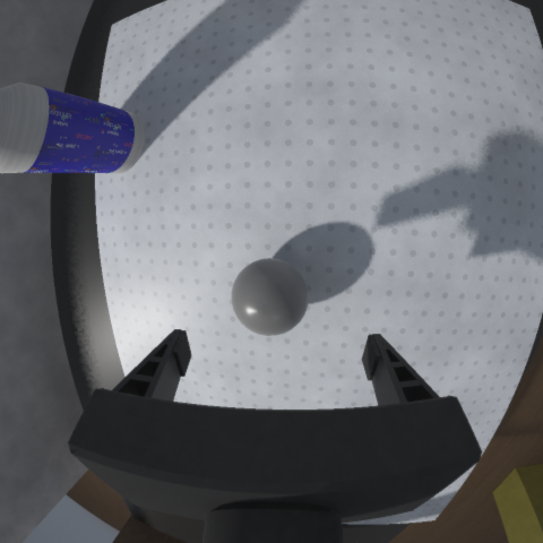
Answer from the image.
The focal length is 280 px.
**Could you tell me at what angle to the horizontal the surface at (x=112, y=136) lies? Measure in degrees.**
90 deg

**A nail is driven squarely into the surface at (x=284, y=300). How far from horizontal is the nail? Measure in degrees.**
54 deg

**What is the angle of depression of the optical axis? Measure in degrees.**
70 deg

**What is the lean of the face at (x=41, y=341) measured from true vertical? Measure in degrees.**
0 deg

